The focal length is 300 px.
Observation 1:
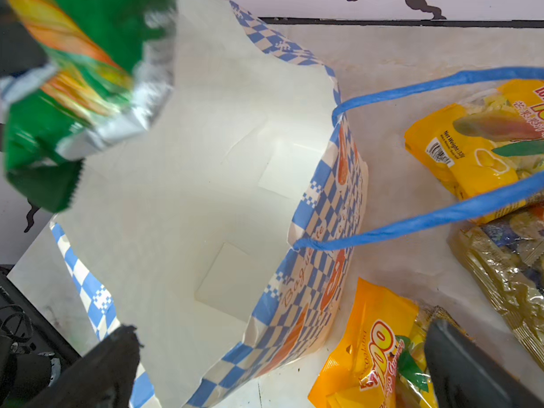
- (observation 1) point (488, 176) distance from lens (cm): 29.7
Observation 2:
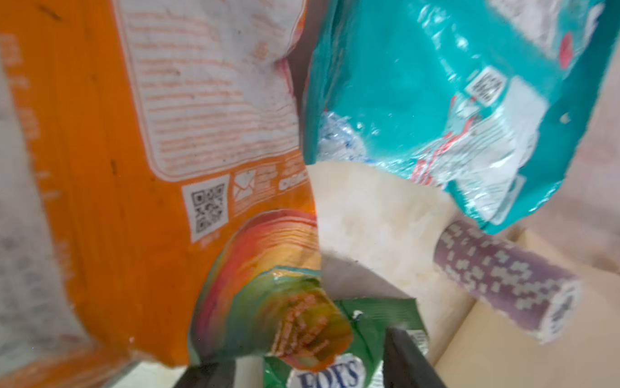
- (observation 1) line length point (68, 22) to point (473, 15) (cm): 66.2
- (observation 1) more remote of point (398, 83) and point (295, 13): point (295, 13)
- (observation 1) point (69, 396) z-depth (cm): 7.3
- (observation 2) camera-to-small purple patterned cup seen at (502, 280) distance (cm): 17.4
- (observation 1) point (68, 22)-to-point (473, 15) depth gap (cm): 42.7
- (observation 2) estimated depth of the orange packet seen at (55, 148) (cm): 5.5
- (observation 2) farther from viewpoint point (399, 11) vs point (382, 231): point (382, 231)
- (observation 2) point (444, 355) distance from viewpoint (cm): 24.6
